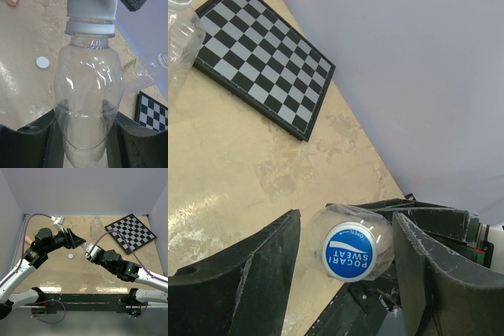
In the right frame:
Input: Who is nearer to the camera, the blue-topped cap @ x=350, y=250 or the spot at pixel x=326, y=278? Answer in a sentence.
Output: Of the blue-topped cap @ x=350, y=250 and the spot at pixel x=326, y=278, the one in front from the camera's view is the blue-topped cap @ x=350, y=250.
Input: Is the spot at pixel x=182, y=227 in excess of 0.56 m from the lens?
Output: no
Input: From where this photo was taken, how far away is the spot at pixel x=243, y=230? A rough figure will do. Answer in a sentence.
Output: In camera coordinates, the spot at pixel x=243, y=230 has a depth of 0.47 m.
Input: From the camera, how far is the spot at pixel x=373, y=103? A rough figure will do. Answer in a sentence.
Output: From the lens, the spot at pixel x=373, y=103 is about 0.79 m away.
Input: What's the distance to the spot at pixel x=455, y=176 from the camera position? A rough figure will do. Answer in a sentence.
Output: By my estimate, the spot at pixel x=455, y=176 is 0.73 m from the camera.
